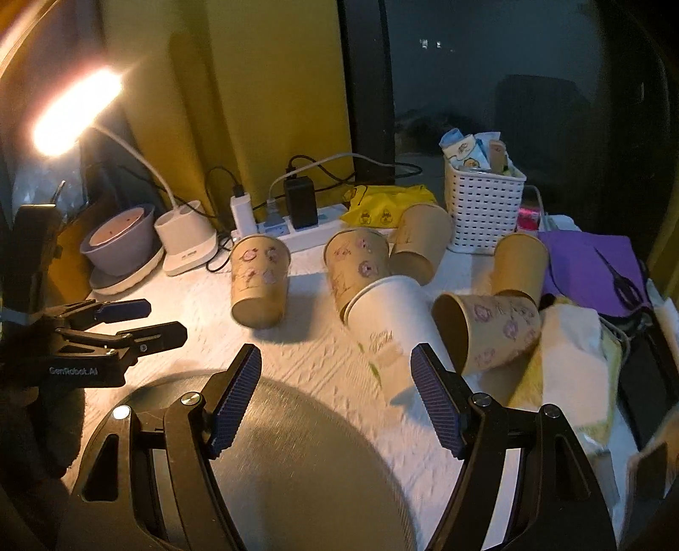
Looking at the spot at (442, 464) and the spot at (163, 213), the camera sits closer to the spot at (442, 464).
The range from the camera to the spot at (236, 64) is 239 millimeters.
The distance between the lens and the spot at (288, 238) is 360 millimeters.
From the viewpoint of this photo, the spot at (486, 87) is 329 millimeters away.
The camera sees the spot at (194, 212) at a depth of 365 millimeters.
